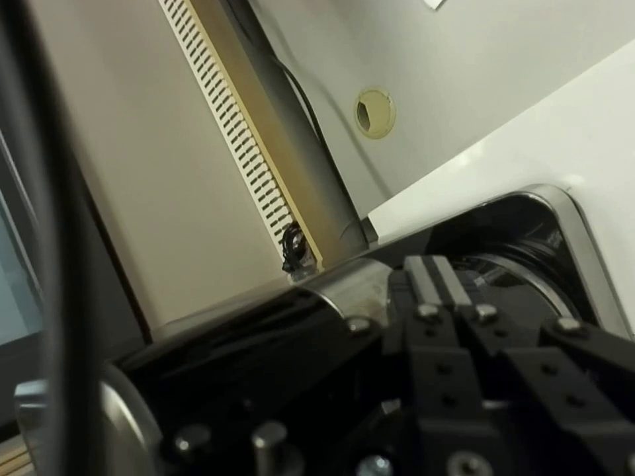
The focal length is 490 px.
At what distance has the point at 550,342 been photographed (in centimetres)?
11.8

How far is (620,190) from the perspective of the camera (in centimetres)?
35.5

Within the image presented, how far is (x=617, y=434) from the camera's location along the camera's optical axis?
76 millimetres

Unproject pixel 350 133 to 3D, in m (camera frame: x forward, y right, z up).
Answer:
(0.725, 0.049, 0.156)

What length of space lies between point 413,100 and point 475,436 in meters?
0.61

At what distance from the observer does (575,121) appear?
0.37m

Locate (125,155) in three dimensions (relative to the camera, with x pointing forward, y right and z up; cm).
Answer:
(59.2, -22.9, 9.9)

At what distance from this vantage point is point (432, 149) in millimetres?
631

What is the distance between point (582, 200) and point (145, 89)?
55.1 centimetres

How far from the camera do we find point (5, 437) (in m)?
0.46

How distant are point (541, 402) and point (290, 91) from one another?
0.73 metres

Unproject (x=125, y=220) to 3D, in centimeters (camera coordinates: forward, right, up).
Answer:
(55.1, -21.3, 1.9)

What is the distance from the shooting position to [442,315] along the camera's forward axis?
5.02 inches

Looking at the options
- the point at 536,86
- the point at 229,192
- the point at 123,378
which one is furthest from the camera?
the point at 229,192

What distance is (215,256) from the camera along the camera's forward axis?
1.963 feet

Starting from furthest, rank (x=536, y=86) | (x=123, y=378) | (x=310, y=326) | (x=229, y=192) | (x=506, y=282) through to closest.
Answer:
(x=229, y=192)
(x=536, y=86)
(x=506, y=282)
(x=310, y=326)
(x=123, y=378)

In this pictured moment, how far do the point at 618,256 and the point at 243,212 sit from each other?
0.45 metres

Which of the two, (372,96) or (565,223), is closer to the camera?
(565,223)

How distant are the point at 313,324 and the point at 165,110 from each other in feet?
1.82

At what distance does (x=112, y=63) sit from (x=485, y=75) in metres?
0.47

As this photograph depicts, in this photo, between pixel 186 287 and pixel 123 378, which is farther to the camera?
pixel 186 287

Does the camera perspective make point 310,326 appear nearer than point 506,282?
Yes

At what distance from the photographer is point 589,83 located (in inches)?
14.07
